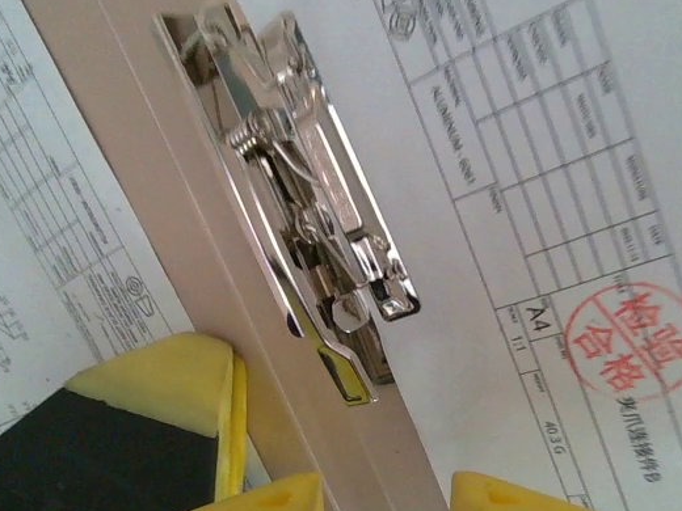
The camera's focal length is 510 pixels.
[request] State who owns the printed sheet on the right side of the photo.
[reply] I can't tell from the photo who owns that sheet.
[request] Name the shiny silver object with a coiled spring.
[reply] A metal clip
[request] from the fingertips, is the metal clip at (x=304, y=215) under 100 mm away
[reply] yes
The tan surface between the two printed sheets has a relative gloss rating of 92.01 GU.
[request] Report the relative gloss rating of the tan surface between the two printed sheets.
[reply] The tan surface has a relative gloss rating of 92.01 GU.
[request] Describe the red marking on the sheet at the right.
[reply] It is a round red stamp with Chinese characters inside a circular outline.
